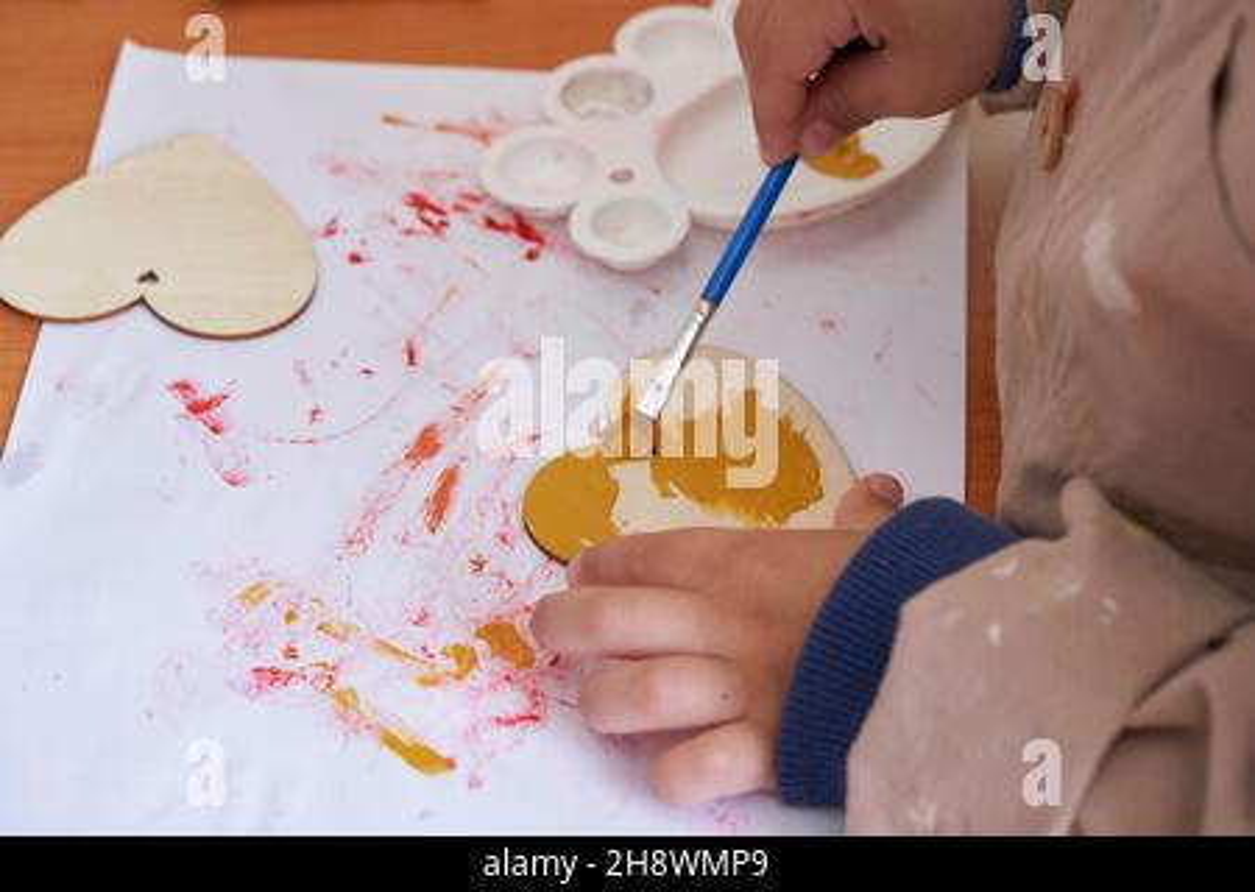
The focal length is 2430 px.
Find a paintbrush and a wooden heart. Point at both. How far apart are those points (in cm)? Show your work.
Paintbrush: at (709, 299), depth ~ 65.7 cm
Wooden heart: at (693, 472), depth ~ 63.8 cm
Offset in the image plane ~ 4.7 cm
Depth offset = 65.7 - 63.8 = 1.9 cm
Straight-line distance = sqrt(offset in the image plane**2 + depth offset**2) = sqrt(4.7**2 + 1.9**2) = 5.1 cm
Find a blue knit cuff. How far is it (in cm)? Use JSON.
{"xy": [865, 639], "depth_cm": 56.5}
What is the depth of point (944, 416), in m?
0.655
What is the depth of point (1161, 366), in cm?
55.8
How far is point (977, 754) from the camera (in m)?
0.538
